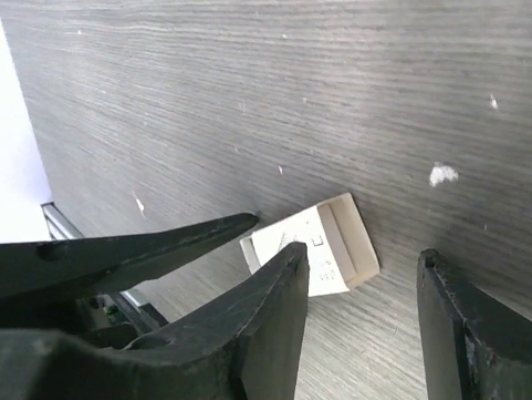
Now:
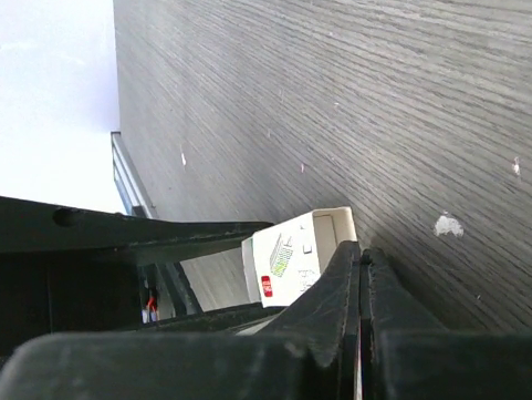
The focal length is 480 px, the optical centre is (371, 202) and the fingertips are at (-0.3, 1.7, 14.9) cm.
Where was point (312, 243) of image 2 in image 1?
[321, 235]
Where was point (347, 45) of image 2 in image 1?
[304, 42]
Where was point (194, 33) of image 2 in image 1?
[126, 76]
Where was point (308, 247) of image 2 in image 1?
[317, 240]
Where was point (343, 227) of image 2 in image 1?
[343, 213]
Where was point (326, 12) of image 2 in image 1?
[275, 17]
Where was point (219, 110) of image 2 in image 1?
[173, 143]
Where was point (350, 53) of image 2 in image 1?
[308, 48]
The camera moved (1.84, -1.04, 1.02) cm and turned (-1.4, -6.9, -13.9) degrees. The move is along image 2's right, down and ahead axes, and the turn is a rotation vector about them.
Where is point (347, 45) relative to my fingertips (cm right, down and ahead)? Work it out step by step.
Match in image 1: (304, 42)
Lens distortion: small
Without the rotation = (304, 42) rotated by (1.4, 6.9, 13.9) degrees = (403, 25)
Shift in x = 403 - 347 = 56 px
Pixels from centre = 403 - 371 = 32 px
Depth = (focal length * move right - pixels from centre * move ahead) / shift = (480 * 1.84 - 32 * 1.02) / 56 = (883.2 - 32.64) / 56 = 850.56 / 56 = 15.2 cm
Right of the camera = (x - centre x) * depth / focal length = (347 - 371) * 15.2 / 480 = -0.8 cm
Down from the camera = (y - centre y) * depth / focal length = (45 - 202) * 15.2 / 480 = -5.0 cm
From the fingertips = (right, down, depth) - fingertips = (-0.8, -5.0, 15.2) - (-0.3, 1.7, 14.9) = (-0.5, -6.7, 0.3) cm
Would the fingertips close on that exact spot? no
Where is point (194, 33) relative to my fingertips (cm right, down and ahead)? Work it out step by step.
Match in image 1: (126, 76)
Lens distortion: small
Without the rotation = (126, 76) rotated by (1.4, 6.9, 13.9) degrees = (229, 23)
Shift in x = 229 - 194 = 35 px
Pixels from centre = 229 - 371 = -142 px
Depth = (focal length * move right - pixels from centre * move ahead) / shift = (480 * 1.84 - (-142) * 1.02) / 35 = (883.2 - (-144.84)) / 35 = 1028.04 / 35 = 29.4 cm
Right of the camera = (x - centre x) * depth / focal length = (194 - 371) * 29.4 / 480 = -10.8 cm
Down from the camera = (y - centre y) * depth / focal length = (33 - 202) * 29.4 / 480 = -10.4 cm
From the fingertips = (right, down, depth) - fingertips = (-10.8, -10.4, 29.4) - (-0.3, 1.7, 14.9) = (-10.5, -12.1, 14.5) cm
Would the fingertips close on that exact spot? no
